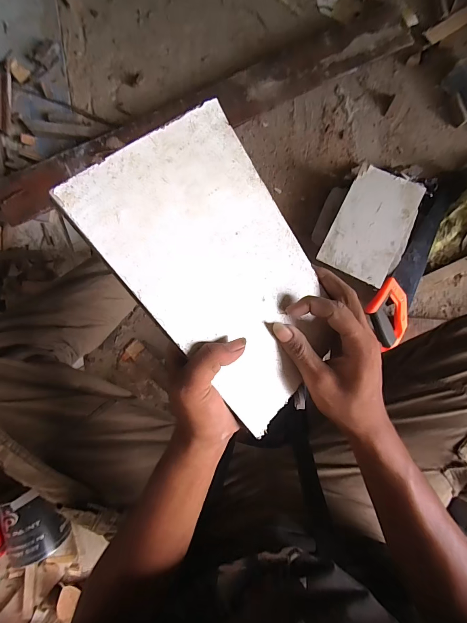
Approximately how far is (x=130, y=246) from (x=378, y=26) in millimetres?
959

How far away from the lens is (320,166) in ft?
2.547

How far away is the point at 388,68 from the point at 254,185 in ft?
2.707

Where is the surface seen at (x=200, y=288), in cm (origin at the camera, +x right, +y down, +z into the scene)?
(-2.6, -1.9, 24.9)

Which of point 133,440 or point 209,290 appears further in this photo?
point 133,440

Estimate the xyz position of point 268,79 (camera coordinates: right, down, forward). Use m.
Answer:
(0.085, -0.560, 0.756)

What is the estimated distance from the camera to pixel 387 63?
797mm

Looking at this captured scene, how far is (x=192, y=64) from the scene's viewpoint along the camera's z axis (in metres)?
0.805

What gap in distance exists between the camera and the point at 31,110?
2.607ft

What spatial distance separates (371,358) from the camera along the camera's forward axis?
26.5 cm

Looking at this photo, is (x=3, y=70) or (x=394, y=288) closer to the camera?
(x=394, y=288)

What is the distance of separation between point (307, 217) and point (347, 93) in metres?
0.341

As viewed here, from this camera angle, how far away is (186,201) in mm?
239

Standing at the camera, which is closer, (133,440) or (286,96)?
(133,440)

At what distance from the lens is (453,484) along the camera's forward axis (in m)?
0.396

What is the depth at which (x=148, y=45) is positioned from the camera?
32.08 inches

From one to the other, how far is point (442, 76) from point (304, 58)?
0.358 m

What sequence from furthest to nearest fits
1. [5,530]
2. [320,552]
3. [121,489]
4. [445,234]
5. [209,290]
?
[445,234] → [5,530] → [121,489] → [320,552] → [209,290]

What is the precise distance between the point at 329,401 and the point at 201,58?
3.020 ft

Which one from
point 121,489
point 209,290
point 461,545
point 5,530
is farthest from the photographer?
point 5,530

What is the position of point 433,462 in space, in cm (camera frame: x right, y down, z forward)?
(25.5, 19.3, 39.9)

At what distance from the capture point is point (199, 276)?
0.248m

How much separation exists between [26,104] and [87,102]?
0.150 m
